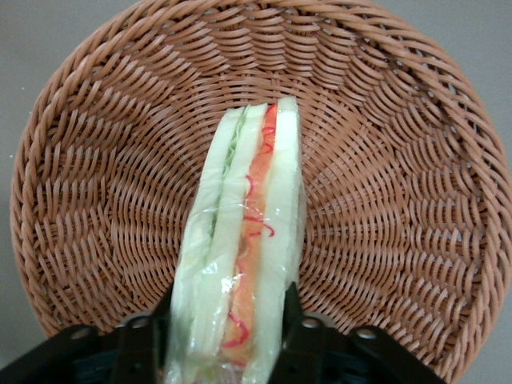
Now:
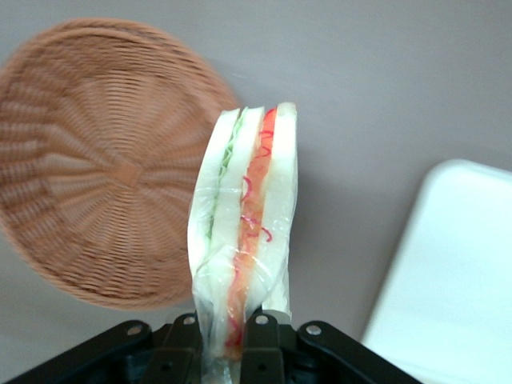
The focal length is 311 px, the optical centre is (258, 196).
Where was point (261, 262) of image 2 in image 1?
moved
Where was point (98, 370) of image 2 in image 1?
on the gripper
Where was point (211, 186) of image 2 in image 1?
moved
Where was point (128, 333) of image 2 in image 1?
on the gripper
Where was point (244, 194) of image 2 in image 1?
moved
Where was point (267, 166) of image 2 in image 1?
moved
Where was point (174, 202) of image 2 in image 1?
hidden
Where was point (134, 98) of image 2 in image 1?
[317, 136]
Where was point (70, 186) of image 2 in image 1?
[148, 208]
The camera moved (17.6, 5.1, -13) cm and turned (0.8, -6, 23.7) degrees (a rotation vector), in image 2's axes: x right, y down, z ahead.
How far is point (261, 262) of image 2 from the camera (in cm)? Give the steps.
Same point in image 1: it moved, so can't triangulate
Depth by eye ≈ 13.8 cm
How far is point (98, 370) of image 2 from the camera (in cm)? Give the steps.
Same point in image 1: it moves with the camera, so can't triangulate
Depth by eye ≈ 9.3 cm
